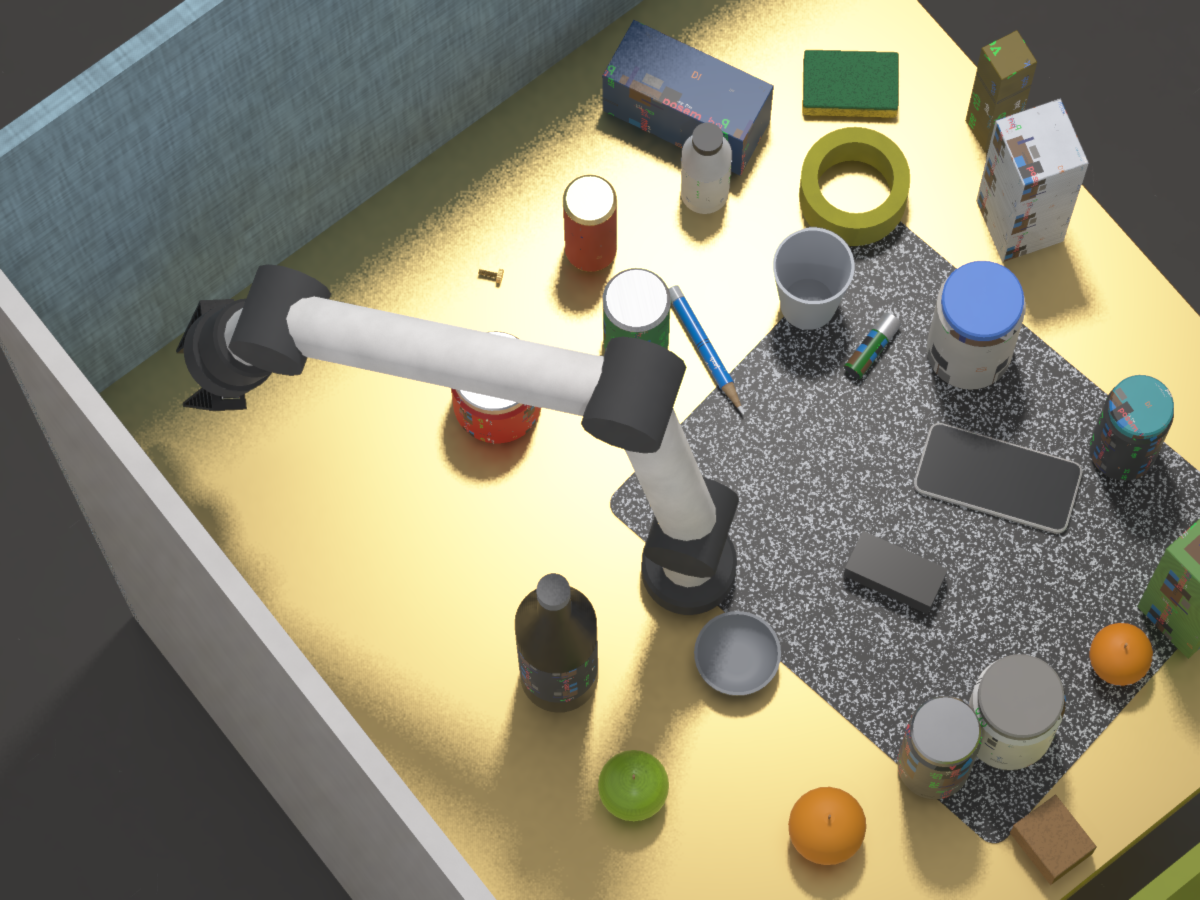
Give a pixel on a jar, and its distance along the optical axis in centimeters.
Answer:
(1132, 427), 338.6 centimeters

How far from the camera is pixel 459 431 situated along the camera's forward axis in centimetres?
353.9

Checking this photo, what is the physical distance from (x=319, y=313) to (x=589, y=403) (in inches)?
11.13

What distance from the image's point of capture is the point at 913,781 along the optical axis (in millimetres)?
3380

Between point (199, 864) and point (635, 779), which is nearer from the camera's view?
point (635, 779)

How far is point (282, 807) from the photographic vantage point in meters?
4.162

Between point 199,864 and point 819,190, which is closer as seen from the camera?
point 819,190

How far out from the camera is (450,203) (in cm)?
361.4

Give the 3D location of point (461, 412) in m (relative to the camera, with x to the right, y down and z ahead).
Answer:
(-0.135, -0.036, 3.485)

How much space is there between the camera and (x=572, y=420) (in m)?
3.541

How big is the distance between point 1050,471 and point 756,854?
47.8 centimetres

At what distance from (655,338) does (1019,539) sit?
1.332 feet

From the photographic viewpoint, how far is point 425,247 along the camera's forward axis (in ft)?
11.808

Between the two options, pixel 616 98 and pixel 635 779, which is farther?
pixel 616 98

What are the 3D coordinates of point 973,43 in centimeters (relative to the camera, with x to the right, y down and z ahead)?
(46.6, -50.7, 447.6)

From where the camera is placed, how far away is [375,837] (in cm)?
328.7

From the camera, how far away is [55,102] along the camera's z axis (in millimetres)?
2998

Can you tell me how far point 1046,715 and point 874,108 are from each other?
2.219 feet
